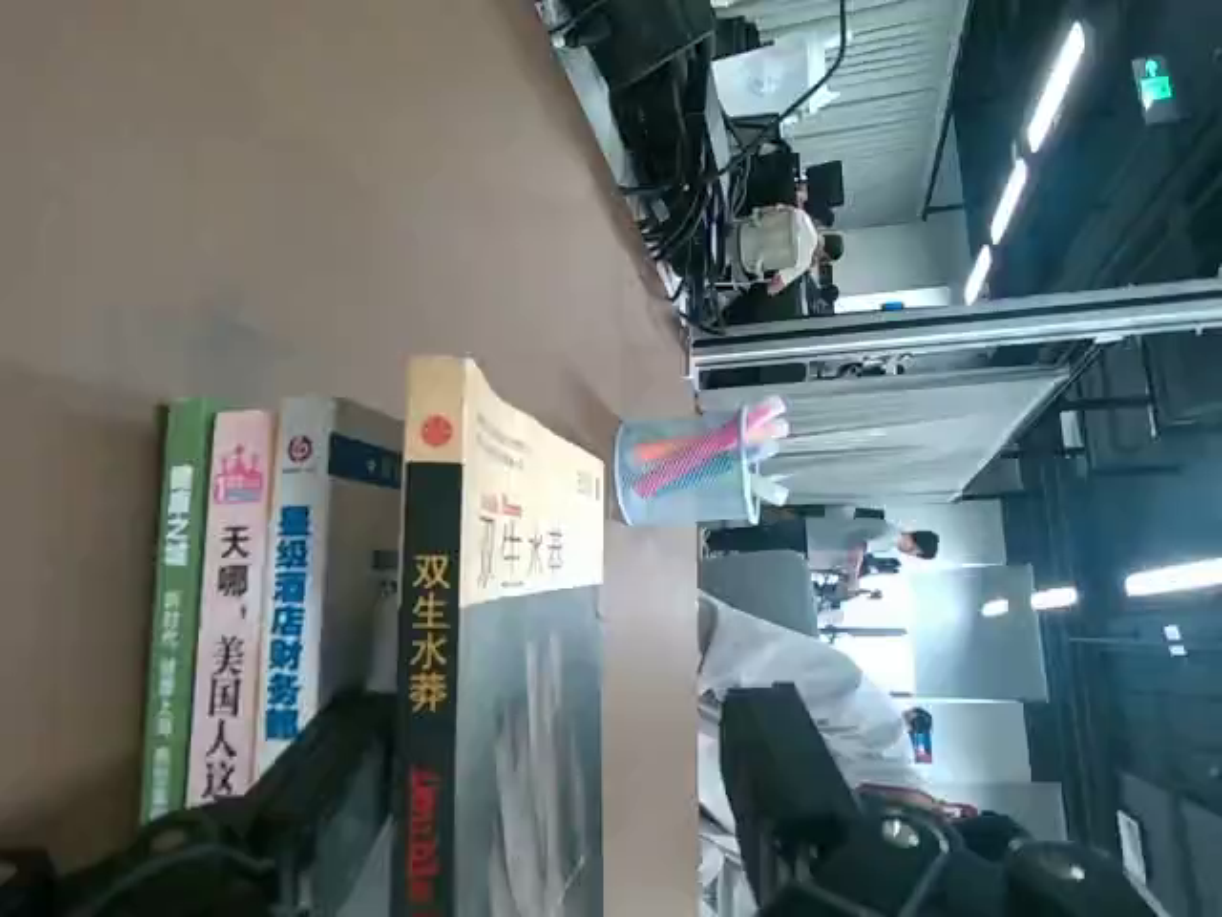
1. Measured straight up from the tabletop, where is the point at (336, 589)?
approximately 47 mm
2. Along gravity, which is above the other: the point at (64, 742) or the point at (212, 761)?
the point at (212, 761)
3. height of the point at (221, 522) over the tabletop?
approximately 20 mm
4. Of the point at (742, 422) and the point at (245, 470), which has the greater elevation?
the point at (742, 422)
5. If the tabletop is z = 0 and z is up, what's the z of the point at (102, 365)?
approximately 0 mm
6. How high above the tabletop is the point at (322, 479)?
approximately 46 mm
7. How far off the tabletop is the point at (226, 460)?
approximately 21 mm
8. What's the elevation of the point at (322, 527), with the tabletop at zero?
approximately 46 mm
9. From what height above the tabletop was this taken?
approximately 153 mm
